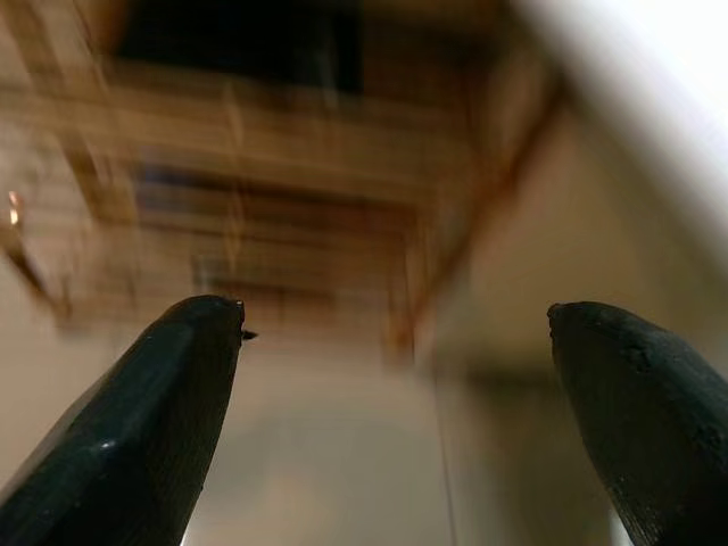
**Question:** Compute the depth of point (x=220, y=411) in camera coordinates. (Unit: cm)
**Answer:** It's 8.7 centimetres away.

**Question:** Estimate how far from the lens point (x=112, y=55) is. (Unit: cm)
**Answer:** Somewhere near 45.2 centimetres.

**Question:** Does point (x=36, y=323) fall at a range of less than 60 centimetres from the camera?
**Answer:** nope

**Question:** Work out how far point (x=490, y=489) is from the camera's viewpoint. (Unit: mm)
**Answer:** Depth: 793 millimetres.

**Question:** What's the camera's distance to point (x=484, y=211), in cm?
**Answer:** Depth: 53.3 centimetres.

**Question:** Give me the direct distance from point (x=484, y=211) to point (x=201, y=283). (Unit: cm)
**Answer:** I'd say 54.0 centimetres.

